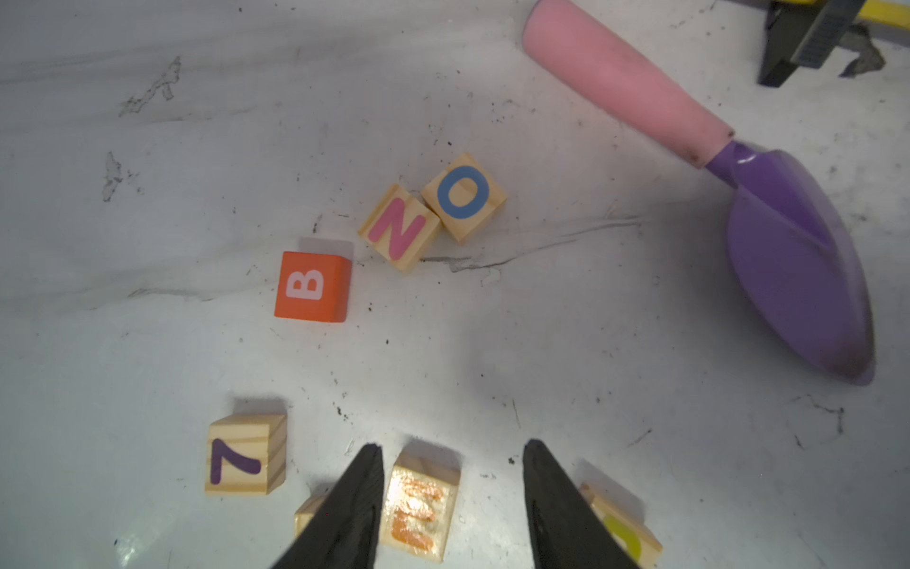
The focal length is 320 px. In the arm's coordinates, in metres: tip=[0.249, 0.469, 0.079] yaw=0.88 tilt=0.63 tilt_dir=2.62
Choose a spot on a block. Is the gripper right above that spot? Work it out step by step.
Block: pixel (244, 463)
Where the gripper would land: (465, 414)
Error right in the picture ≈ -0.098 m
Error up in the picture ≈ -0.020 m
Picture right, in the arm's axes = (cos(yaw), sin(yaw)) = (cos(0.88), sin(0.88)) = (0.637, 0.771)
Picture up, in the arm's axes = (-sin(yaw), cos(yaw)) = (-0.771, 0.637)
Move = error right * picture right + error up * picture up = -0.098 * (0.637, 0.771) + (-0.020) * (-0.771, 0.637) = (-0.047, -0.088) m
New position = tip + move = (0.249, 0.469) + (-0.047, -0.088) = (0.202, 0.381) m
Distance to move = sqrt((-0.047)^2 + (-0.088)^2) = 0.100 m
Lined up (within 0.02 m)? 0.100 >= 0.02, so no
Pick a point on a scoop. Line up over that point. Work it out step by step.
Scoop: pixel (794, 259)
Where the gripper would land: (465, 414)
Error right in the picture ≈ 0.129 m
Error up in the picture ≈ 0.062 m
Picture right, in the arm's axes = (cos(yaw), sin(yaw)) = (cos(0.88), sin(0.88)) = (0.637, 0.771)
Picture up, in the arm's axes = (-sin(yaw), cos(yaw)) = (-0.771, 0.637)
Move = error right * picture right + error up * picture up = 0.129 * (0.637, 0.771) + 0.062 * (-0.771, 0.637) = (0.034, 0.139) m
New position = tip + move = (0.249, 0.469) + (0.034, 0.139) = (0.283, 0.608) m
Distance to move = sqrt(0.034^2 + 0.139^2) = 0.143 m
Already lined up (within 0.02 m)? 0.143 >= 0.02, so no
